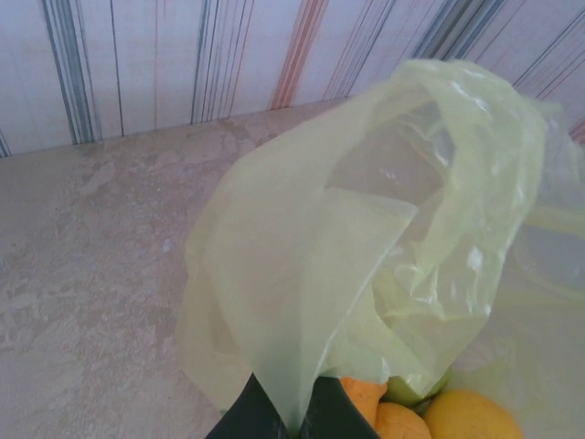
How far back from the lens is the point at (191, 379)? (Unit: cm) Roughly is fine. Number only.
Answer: 30
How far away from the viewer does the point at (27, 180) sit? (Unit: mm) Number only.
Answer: 349
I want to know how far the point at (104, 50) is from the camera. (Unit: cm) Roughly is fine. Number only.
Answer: 33
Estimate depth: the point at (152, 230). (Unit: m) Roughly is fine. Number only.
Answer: 0.36
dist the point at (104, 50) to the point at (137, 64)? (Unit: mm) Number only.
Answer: 35
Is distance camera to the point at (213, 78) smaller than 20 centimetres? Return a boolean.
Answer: False
